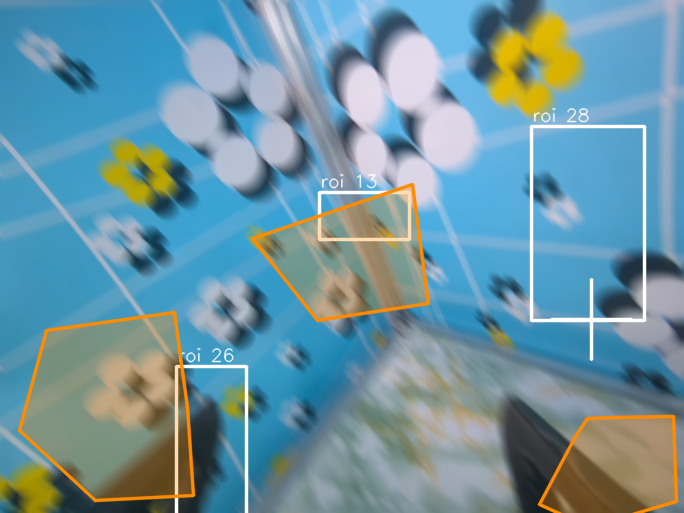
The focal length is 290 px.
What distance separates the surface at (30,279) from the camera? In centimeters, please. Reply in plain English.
The camera depth at the surface at (30,279) is 34.2 centimetres.
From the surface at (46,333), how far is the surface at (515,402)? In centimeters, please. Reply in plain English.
The distance of the surface at (46,333) from the surface at (515,402) is about 47.6 centimetres.
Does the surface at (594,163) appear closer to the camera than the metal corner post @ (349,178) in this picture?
Yes.
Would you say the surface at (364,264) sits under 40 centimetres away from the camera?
No.
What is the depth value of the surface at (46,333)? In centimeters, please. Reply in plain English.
Measured from the camera, the surface at (46,333) is 35.4 centimetres away.
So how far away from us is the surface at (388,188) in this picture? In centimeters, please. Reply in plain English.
The range from the camera to the surface at (388,188) is 52.5 centimetres.
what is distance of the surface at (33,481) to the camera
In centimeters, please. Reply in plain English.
The depth of the surface at (33,481) is 36.0 centimetres.
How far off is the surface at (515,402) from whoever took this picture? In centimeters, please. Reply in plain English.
The distance between the lens and the surface at (515,402) is 8.6 centimetres.
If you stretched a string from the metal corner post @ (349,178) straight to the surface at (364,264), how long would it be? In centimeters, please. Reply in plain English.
The segment joining the metal corner post @ (349,178) and the surface at (364,264) has a length of 18.7 centimetres.
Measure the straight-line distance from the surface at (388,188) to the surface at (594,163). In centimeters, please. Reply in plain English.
Taking depth into account, the surface at (388,188) and the surface at (594,163) are 29.8 centimetres apart.
